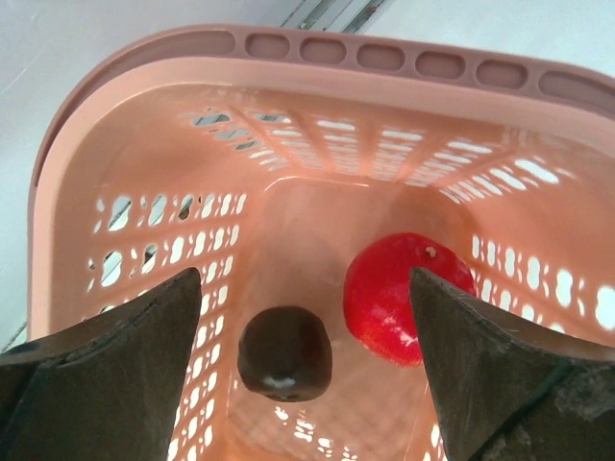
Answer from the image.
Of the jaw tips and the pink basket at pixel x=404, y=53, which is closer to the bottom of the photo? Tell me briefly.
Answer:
The jaw tips are closer to the bottom edge than the pink basket at pixel x=404, y=53.
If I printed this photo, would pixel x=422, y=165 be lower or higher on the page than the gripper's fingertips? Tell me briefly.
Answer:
In the photo, pixel x=422, y=165 appears higher than the gripper's fingertips.
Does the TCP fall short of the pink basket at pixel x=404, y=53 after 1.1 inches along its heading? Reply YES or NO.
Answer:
NO
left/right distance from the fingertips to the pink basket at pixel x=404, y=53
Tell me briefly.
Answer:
1.0 inches to the right, roughly.
